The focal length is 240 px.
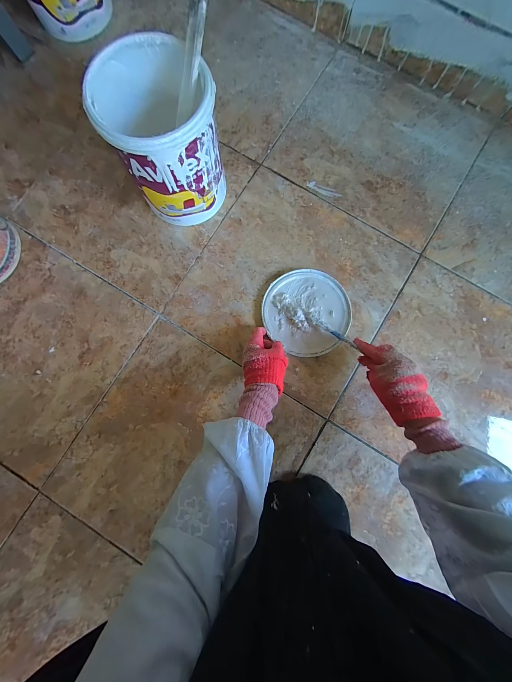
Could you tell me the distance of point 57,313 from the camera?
0.491 metres

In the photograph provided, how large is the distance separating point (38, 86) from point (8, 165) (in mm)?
217

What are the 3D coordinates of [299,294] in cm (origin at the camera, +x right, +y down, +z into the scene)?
(9.0, -9.7, 49.0)

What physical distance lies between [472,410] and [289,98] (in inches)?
30.80

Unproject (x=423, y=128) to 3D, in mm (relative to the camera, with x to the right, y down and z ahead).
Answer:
(376, -477, 530)

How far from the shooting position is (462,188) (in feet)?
1.694

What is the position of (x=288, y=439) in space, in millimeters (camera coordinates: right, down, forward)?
(63, 193, 461)

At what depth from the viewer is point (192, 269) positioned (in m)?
0.501

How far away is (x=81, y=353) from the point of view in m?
0.481

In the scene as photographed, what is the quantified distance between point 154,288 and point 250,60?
587 mm

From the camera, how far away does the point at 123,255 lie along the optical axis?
19.92 inches

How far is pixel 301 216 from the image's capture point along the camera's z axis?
20.17 inches

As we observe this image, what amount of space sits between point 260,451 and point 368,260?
43.8 centimetres

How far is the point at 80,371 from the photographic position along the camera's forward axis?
0.476 meters

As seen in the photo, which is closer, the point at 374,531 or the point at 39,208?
the point at 374,531

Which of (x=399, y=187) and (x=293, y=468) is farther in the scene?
(x=399, y=187)

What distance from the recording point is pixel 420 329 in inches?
19.18

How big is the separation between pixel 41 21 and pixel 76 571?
3.847ft

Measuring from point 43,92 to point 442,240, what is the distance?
0.984 meters

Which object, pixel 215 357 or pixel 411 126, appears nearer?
pixel 215 357

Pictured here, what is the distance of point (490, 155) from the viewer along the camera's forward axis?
523 mm
